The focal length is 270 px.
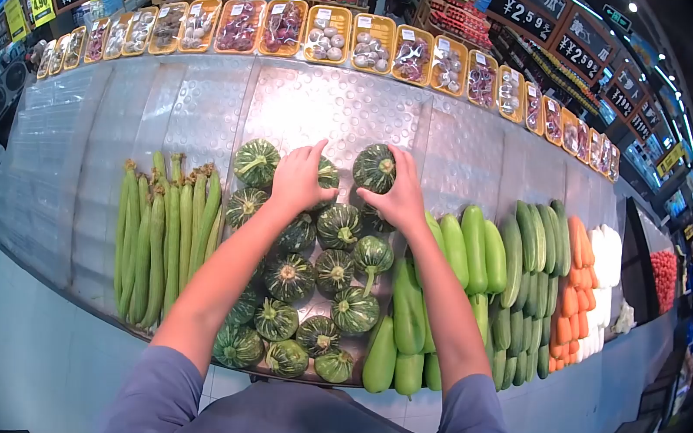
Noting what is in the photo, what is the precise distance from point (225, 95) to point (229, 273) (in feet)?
1.558

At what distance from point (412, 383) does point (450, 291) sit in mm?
318

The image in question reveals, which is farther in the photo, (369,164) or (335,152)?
(335,152)

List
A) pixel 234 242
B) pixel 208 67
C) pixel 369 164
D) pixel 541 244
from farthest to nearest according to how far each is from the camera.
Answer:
1. pixel 541 244
2. pixel 208 67
3. pixel 369 164
4. pixel 234 242

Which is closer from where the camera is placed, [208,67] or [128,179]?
[128,179]

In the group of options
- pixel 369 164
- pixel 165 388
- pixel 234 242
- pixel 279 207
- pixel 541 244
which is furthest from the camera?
pixel 541 244

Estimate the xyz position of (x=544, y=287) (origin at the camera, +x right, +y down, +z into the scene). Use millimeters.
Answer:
(643, 225, 664)

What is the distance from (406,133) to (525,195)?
0.456 metres

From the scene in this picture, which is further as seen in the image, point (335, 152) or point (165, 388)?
point (335, 152)

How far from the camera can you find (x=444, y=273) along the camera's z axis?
43.0cm

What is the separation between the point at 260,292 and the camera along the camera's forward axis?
21.96 inches

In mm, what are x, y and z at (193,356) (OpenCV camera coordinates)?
(-192, 181, 266)

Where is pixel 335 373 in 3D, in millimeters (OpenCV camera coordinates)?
(-22, 374, 558)

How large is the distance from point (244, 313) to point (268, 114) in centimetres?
47.2

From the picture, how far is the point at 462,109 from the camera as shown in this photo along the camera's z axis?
678 mm

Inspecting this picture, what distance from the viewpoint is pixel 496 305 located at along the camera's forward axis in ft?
2.097

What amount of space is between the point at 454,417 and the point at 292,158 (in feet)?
1.744

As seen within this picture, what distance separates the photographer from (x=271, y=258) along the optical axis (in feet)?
1.874

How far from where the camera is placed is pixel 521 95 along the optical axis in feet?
2.232

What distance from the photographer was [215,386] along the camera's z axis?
3.855 ft

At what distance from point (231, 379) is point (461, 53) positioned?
1850mm

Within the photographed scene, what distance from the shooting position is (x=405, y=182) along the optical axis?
18.96 inches

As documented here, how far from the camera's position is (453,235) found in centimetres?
61.7
